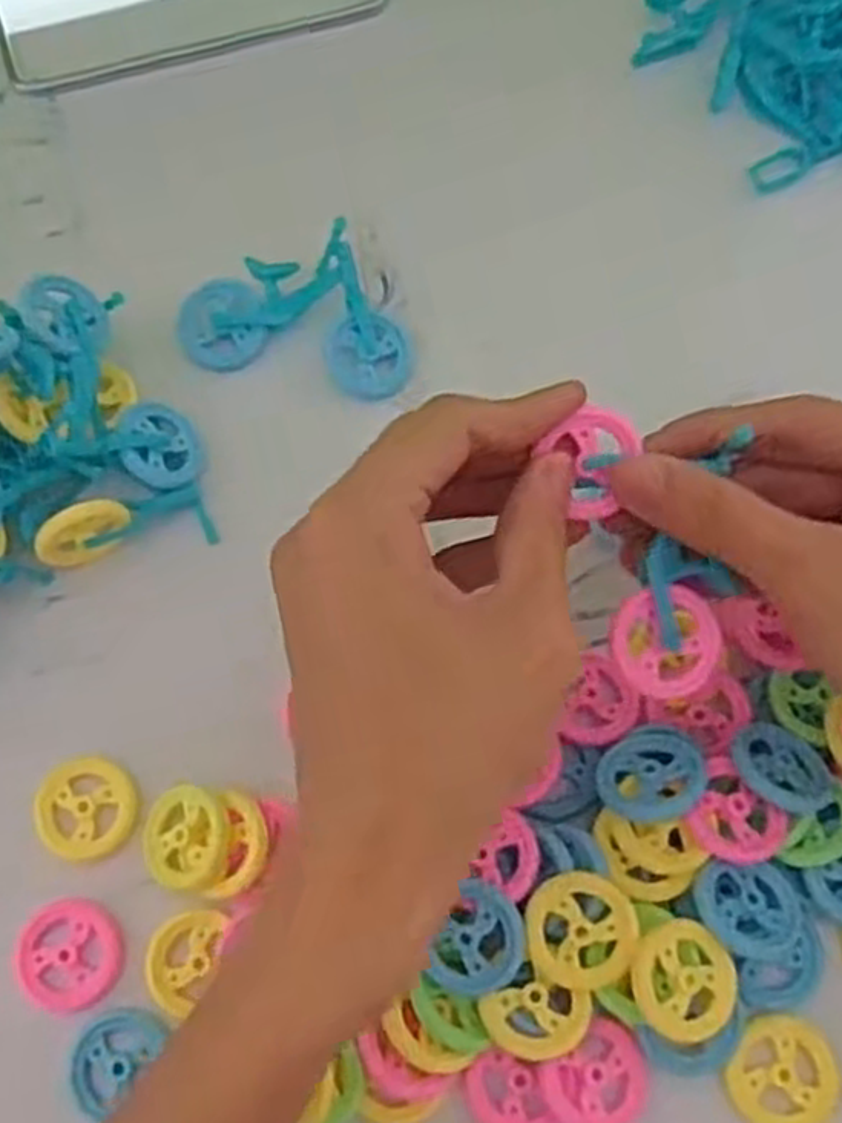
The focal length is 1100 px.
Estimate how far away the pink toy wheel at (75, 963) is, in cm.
31.1
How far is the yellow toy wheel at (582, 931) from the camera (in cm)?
29.3
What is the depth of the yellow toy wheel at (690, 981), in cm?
28.7
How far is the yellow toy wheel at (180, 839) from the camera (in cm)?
31.6
